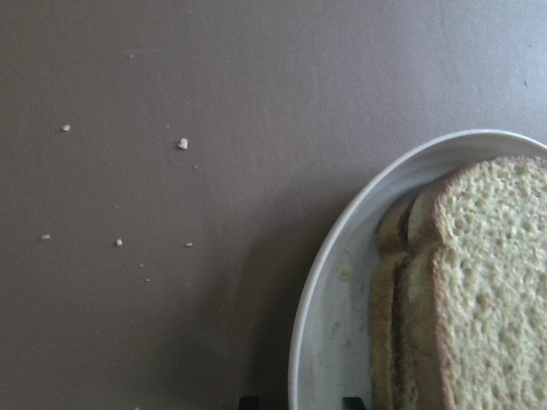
<question>How far is pixel 483,154 away from the sandwich at 479,290? (Unit: mm) Digits only.</question>
<answer>71</answer>
<question>How much distance separates the camera from the sandwich at 479,290? (Unit: mm) Digits only.</question>
<answer>144</answer>
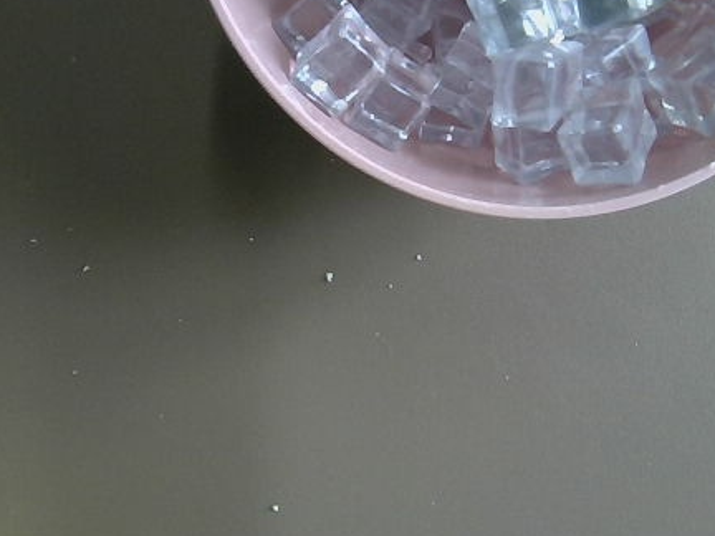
<question>How far is pixel 2,523 away from pixel 187,19? (Unit: mm) Digits only.</question>
<answer>226</answer>
<question>How much distance separates the camera from pixel 12,361? (Unit: mm) Digits only.</question>
<answer>321</answer>
